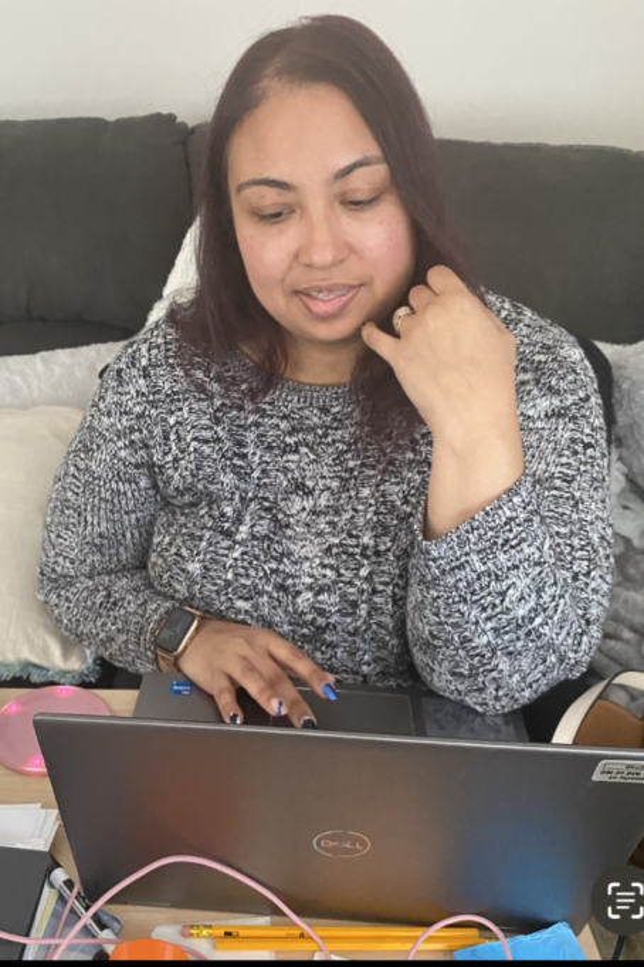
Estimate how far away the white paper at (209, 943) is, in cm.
59.1
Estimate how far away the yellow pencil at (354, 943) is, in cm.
58.4
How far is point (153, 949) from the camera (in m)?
0.542
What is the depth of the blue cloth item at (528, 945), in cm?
56.6
